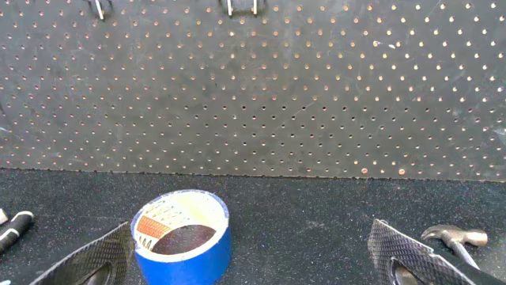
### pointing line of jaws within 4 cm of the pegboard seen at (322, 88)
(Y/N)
N

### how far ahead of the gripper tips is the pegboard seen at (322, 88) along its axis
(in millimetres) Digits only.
245

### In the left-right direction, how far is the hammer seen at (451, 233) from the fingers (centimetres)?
20.5 right

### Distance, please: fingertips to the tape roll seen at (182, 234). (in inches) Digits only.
8.6

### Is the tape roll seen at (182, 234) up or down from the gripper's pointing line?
down

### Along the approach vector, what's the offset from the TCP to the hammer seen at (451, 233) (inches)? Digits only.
4.8

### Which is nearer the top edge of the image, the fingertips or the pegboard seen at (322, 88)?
the pegboard seen at (322, 88)

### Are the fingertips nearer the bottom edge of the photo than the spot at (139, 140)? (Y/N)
Y

